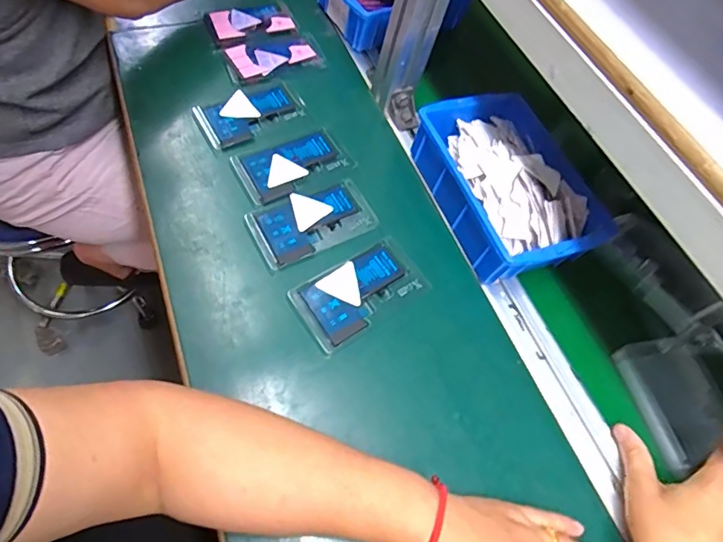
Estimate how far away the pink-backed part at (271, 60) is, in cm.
64.4
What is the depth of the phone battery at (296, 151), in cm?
55.6
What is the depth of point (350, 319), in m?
0.481
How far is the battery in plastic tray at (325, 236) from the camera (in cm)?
52.0
